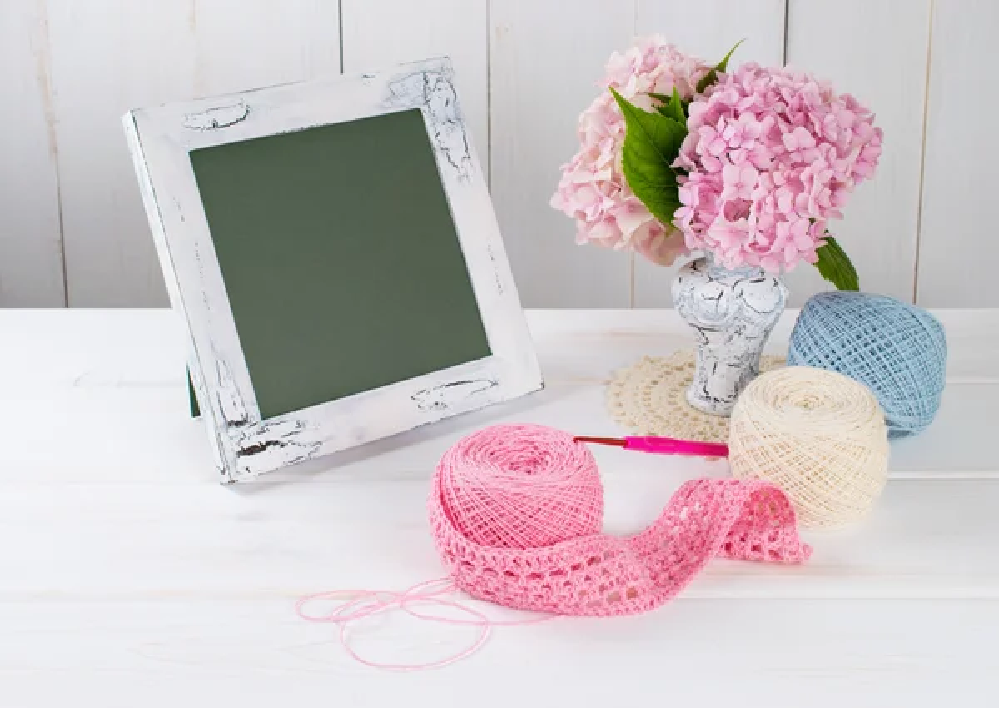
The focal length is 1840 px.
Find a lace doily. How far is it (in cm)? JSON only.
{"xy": [666, 398], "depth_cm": 114.5}
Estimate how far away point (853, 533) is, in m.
0.97
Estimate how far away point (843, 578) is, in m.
0.93
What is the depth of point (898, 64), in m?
1.43
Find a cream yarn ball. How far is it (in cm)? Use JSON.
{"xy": [813, 442], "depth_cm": 95.6}
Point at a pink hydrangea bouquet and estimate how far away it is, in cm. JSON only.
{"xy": [718, 164], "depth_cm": 101.2}
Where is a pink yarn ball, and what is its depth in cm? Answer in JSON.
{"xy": [520, 487], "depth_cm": 91.0}
